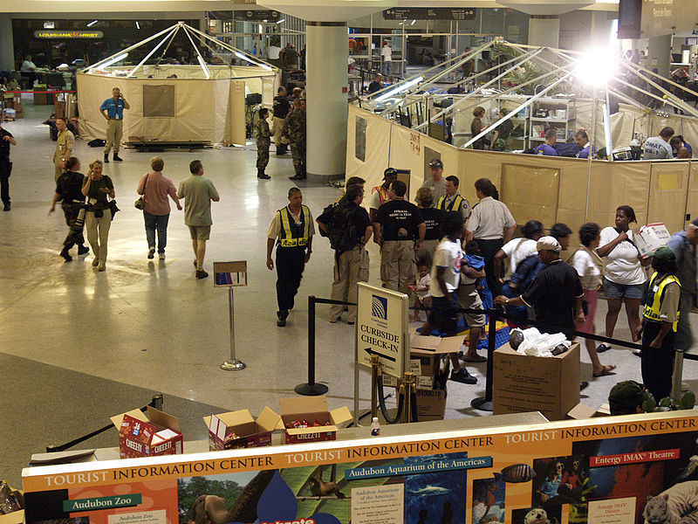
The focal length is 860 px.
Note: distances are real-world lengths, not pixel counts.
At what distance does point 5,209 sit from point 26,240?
7.44ft

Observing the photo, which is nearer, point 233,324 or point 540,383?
point 540,383

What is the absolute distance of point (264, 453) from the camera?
372cm

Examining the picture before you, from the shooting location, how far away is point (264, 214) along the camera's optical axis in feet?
51.6

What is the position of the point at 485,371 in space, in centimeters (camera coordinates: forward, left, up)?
(898, -142, -114)

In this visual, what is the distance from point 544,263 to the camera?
26.8 feet

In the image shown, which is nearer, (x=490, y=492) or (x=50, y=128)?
(x=490, y=492)

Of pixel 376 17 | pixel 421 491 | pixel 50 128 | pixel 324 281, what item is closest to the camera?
pixel 421 491

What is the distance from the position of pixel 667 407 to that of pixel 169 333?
6.53 m

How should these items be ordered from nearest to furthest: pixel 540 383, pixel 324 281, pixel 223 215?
pixel 540 383, pixel 324 281, pixel 223 215

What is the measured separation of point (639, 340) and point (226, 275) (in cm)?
438

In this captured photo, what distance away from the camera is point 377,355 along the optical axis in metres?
6.55

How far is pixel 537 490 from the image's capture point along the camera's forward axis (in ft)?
13.0

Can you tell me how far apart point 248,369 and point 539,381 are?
10.6 feet

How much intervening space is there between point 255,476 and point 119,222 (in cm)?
1222

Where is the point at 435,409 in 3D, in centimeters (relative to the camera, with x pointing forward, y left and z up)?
(712, -72, -121)

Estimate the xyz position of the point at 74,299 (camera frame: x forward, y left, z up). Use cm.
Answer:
(1115, 354, -49)

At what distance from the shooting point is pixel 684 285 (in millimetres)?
8242

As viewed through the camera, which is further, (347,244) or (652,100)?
(652,100)

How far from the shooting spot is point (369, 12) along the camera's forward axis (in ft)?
57.0

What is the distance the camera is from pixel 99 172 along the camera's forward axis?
12.0 meters

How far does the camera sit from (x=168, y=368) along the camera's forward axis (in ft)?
29.5

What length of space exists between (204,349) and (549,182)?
5146 mm
